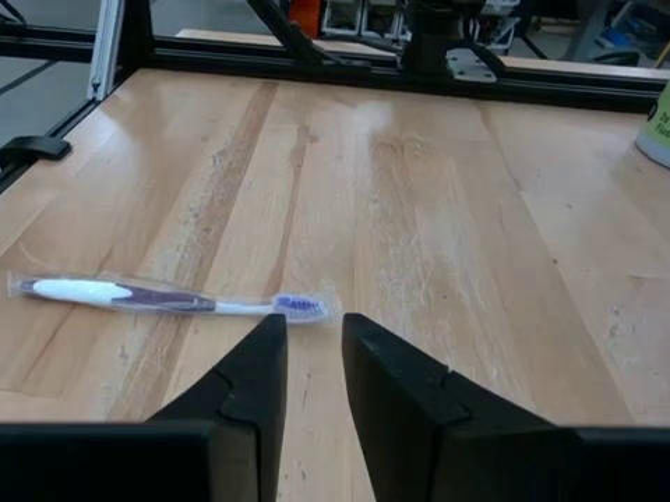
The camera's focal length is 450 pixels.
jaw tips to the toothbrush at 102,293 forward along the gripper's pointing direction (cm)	14.3
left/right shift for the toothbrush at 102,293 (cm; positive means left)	10.9
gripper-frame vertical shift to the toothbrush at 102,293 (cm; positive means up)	-5.9
